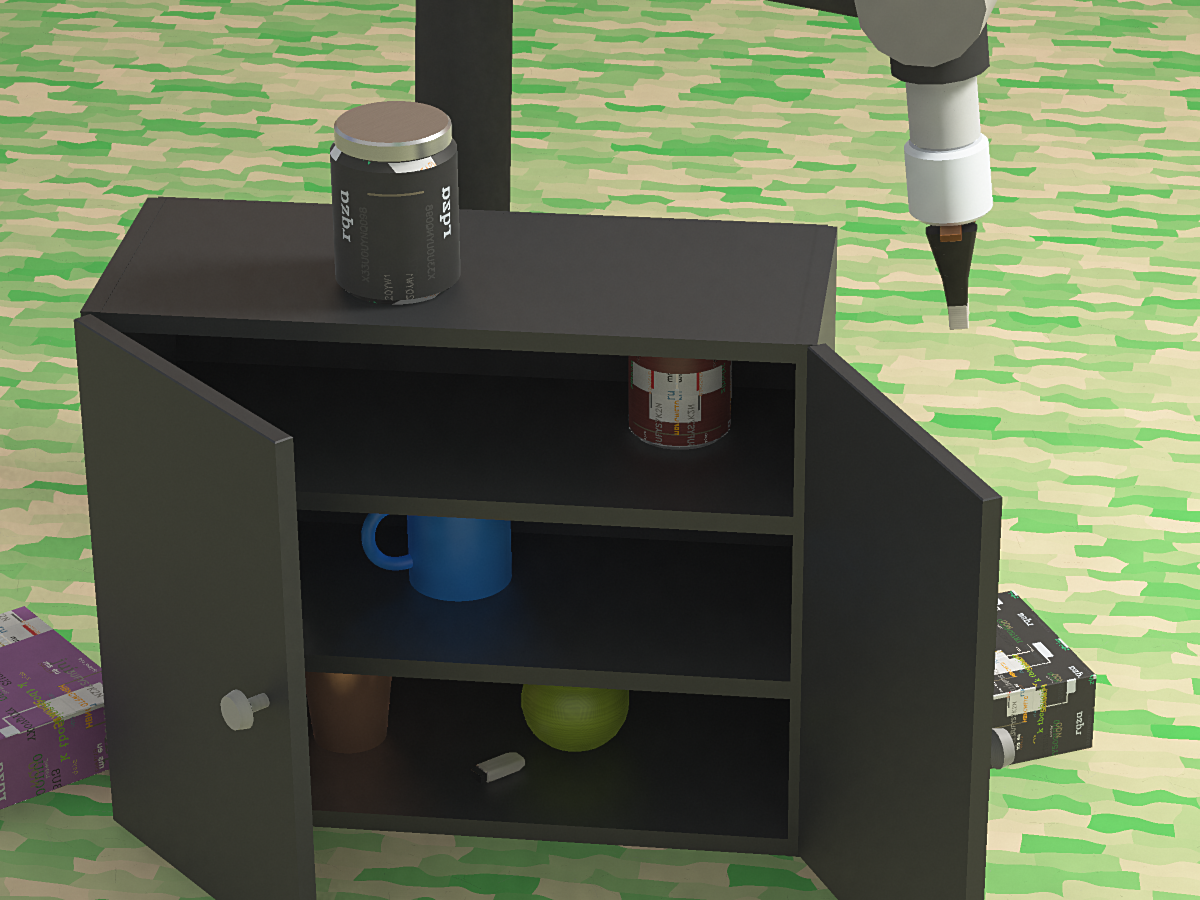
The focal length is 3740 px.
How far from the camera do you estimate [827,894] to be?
8.762 feet

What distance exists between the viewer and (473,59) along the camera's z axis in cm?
293.4

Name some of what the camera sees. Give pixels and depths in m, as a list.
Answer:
- jar (395, 202): 2.551 m

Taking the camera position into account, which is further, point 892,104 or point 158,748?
point 892,104

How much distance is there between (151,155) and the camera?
12.847 ft

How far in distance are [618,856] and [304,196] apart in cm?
127.0

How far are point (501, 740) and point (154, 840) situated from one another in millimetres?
283

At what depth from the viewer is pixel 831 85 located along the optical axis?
13.380 ft

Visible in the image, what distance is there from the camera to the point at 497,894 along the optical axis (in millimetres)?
2674

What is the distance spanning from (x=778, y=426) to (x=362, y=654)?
0.344m

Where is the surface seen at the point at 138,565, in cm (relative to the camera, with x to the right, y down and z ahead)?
(-32.2, 8.1, 260.8)

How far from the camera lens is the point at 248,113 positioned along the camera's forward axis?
4.019m

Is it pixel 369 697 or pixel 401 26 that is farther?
pixel 401 26

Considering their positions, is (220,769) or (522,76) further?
(522,76)

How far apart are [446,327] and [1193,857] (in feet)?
2.210

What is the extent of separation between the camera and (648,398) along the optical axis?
8.755 ft

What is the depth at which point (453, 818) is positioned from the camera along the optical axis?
8.983ft

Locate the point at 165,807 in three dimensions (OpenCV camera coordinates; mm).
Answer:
(-312, 257, 2686)
